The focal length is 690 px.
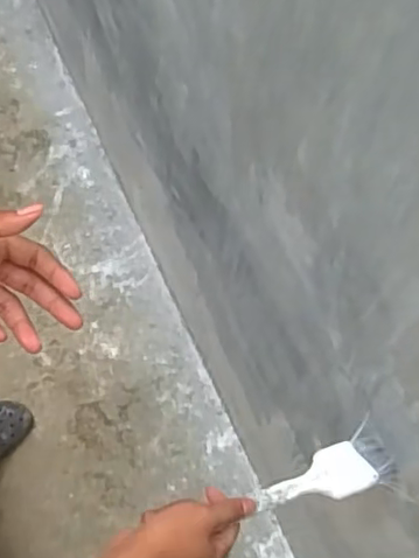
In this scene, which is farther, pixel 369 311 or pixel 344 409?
pixel 344 409

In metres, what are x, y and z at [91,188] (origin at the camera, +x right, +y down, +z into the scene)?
(-0.276, -0.211, 1.603)

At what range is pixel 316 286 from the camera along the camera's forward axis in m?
0.774

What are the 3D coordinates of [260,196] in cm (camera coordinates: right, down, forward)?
(6.0, -9.7, 81.9)

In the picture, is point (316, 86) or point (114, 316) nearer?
point (316, 86)

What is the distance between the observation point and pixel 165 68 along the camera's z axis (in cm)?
97.8

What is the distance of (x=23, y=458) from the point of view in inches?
55.42

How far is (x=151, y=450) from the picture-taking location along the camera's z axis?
4.691 feet

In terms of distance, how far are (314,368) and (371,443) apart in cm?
14.5

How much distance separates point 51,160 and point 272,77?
103.4 cm

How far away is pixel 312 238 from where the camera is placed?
0.742 metres

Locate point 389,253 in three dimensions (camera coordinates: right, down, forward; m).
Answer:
(0.157, -0.022, 0.611)

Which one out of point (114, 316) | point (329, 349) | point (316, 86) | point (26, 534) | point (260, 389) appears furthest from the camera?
point (114, 316)

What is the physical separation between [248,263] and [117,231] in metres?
0.670

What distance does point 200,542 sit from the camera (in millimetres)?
593

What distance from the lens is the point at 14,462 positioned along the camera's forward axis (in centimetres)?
140.3

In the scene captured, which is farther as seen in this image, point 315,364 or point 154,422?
point 154,422

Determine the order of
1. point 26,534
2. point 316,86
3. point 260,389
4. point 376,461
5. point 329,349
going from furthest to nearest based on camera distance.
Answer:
point 26,534, point 260,389, point 329,349, point 376,461, point 316,86

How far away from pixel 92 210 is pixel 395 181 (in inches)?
43.83

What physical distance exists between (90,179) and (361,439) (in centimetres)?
103.8

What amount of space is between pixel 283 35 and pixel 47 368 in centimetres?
101.4

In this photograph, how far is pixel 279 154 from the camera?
740 millimetres

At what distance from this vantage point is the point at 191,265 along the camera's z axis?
1.246m
